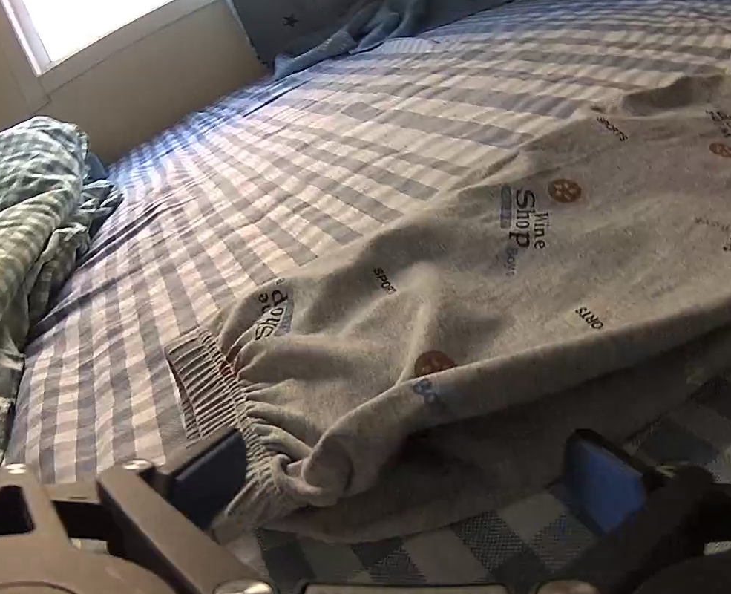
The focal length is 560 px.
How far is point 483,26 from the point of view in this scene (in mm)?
841

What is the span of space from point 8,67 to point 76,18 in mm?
222

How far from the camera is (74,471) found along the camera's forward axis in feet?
0.89

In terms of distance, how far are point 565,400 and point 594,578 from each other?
10.7 centimetres

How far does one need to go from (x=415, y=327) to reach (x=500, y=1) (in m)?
1.08

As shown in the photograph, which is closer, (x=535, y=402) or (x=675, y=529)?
(x=675, y=529)

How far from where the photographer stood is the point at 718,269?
19.5 centimetres

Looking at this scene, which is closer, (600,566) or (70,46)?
(600,566)

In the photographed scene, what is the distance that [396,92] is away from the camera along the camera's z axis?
0.64 m

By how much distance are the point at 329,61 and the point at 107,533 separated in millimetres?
1147

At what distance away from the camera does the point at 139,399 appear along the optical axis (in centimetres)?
30.9

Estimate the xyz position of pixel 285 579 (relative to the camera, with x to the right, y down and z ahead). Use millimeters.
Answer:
(-29, 97, 171)

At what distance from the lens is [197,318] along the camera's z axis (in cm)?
36.3

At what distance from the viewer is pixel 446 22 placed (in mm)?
1011

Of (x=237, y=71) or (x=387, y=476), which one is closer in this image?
(x=387, y=476)

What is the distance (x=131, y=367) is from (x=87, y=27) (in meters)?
1.21

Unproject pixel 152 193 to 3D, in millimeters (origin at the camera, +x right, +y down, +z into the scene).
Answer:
(-301, -145, 726)

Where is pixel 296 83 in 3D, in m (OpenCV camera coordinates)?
(-0.138, -0.413, 1.009)

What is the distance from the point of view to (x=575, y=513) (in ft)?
0.49

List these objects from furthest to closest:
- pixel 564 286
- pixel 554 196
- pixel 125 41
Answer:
pixel 125 41
pixel 554 196
pixel 564 286

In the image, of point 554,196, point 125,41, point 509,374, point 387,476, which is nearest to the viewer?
point 509,374

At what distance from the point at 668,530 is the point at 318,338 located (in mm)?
179

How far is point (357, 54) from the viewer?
1038 millimetres
